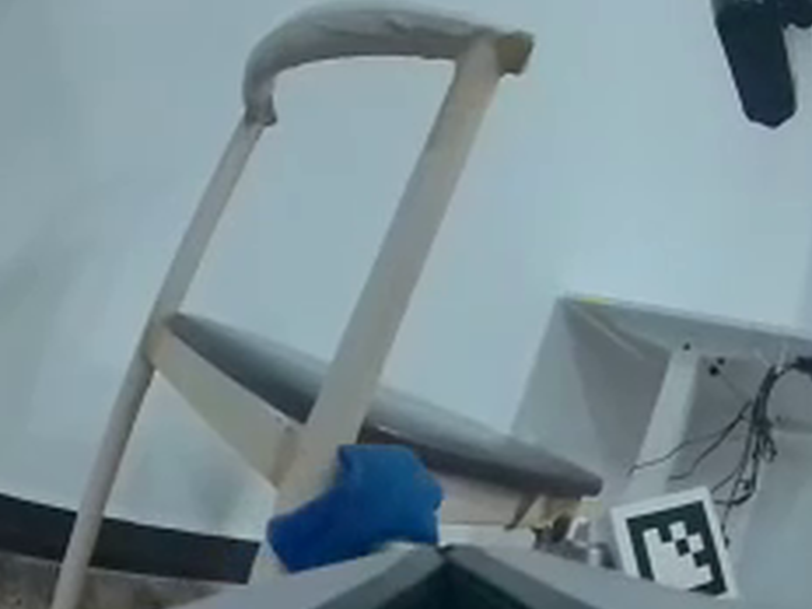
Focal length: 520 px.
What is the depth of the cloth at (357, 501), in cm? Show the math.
Real size ≈ 9.2 cm
Edges: (267, 521), (438, 484)
Size in the image = √((438 - 267)² + (521 - 484)²) = 175 px
Distance from the camera = focal length × real size / size in the image = 520 × 9.2 / 175 = 27.3 cm
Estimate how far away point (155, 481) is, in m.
0.736
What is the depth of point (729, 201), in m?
1.898
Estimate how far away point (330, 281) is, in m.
0.889
